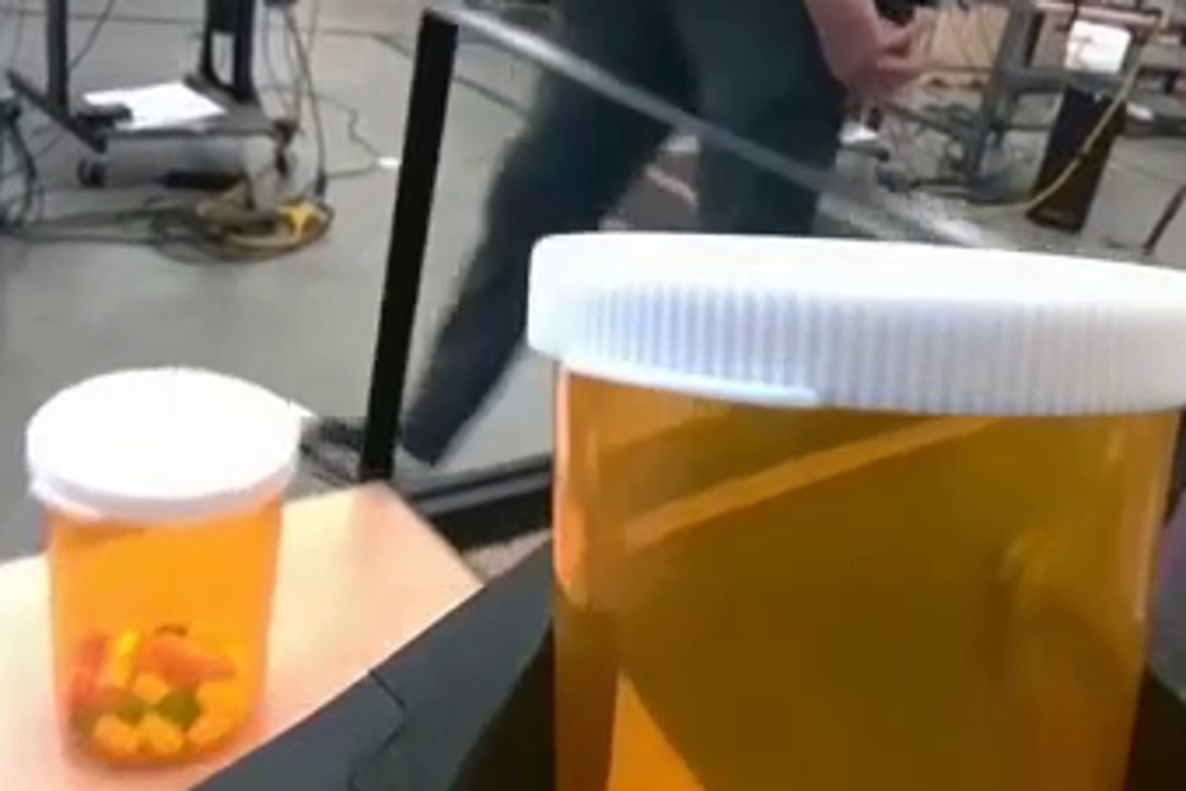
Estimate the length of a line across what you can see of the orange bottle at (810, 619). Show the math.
Physical span ≈ 4.1 cm
Edge pixels: (558, 619), (1149, 619)
Span in pixels = 1149 - 558 = 591 px
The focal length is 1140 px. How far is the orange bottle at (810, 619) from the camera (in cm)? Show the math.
Distance = focal length × physical span / span in pixels = 1140 × 4.1 / 591 = 7.9 cm
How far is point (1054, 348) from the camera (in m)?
0.069
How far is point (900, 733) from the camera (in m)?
0.073
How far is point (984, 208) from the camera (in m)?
4.206
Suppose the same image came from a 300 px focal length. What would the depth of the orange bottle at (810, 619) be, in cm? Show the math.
Distance = focal length × physical span / span in pixels = 300 × 4.1 / 591 = 2.1 cm
